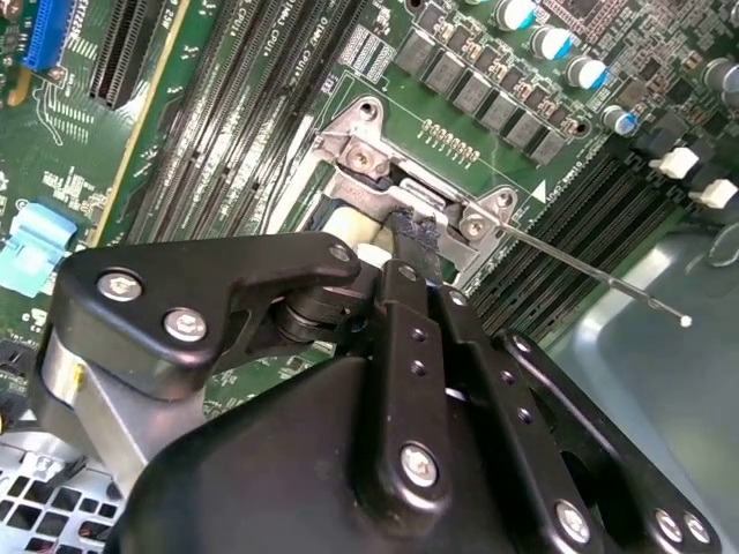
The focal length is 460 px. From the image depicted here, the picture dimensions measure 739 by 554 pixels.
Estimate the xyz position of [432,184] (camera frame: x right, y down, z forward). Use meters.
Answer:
(0.021, -0.029, 0.149)

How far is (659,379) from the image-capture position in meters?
0.153

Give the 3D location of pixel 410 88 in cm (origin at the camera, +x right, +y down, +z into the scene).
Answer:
(1.3, -5.6, 13.8)

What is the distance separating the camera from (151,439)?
0.064 meters

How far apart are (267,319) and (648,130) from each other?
0.131m

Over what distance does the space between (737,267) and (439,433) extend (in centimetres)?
13.7

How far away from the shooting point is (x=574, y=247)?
0.169 metres

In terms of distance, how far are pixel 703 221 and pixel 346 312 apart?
136mm

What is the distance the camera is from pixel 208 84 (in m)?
0.133

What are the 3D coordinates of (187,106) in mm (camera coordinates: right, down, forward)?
(-54, -50, 136)

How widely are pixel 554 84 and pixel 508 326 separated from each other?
9.2 centimetres

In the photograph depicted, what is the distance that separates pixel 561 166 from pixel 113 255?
0.137 meters

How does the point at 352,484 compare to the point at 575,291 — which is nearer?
the point at 352,484

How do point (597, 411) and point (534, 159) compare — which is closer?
point (597, 411)

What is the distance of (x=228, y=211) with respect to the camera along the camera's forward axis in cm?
15.5

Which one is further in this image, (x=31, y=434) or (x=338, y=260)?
(x=31, y=434)

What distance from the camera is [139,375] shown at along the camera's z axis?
0.066 meters

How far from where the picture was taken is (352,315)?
11.4cm

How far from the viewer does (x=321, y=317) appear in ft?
0.360

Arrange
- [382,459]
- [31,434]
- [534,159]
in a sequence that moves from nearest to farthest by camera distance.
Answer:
1. [382,459]
2. [534,159]
3. [31,434]

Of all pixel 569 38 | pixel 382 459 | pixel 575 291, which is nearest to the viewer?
pixel 382 459

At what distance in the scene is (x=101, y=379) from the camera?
6.7cm

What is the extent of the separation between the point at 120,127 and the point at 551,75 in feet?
0.436
